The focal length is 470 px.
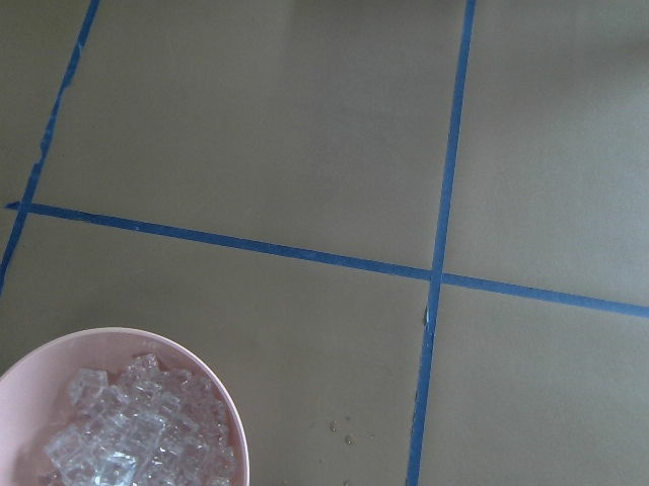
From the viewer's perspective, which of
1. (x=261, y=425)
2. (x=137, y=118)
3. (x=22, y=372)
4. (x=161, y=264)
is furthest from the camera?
(x=137, y=118)

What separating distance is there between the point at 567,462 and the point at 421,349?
0.16 metres

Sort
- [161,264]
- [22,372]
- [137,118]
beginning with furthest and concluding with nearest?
[137,118] > [161,264] > [22,372]

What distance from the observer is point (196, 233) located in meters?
0.45

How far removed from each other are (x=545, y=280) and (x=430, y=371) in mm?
140

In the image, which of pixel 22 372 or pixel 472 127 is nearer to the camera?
pixel 22 372

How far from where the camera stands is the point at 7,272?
17.36 inches

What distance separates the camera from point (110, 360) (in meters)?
0.38

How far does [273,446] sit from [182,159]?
0.28 meters

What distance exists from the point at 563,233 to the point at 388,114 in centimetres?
20.7

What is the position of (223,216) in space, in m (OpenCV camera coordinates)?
(-0.099, -0.025, 0.455)

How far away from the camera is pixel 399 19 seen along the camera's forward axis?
1.658 feet

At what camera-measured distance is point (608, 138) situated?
0.48m

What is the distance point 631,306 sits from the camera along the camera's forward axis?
439 millimetres

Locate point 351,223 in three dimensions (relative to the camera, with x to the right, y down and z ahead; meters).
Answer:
(0.025, -0.018, 0.454)

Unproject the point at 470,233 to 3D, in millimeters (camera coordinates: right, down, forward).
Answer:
(139, -8, 453)

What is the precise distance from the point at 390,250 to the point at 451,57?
0.22 metres

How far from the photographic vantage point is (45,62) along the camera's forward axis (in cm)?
49.0

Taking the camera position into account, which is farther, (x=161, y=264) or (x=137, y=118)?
(x=137, y=118)

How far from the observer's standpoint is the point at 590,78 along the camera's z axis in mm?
492

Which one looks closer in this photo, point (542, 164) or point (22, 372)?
point (22, 372)

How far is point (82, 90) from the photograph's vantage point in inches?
19.02

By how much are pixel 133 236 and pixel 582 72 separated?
0.49 meters
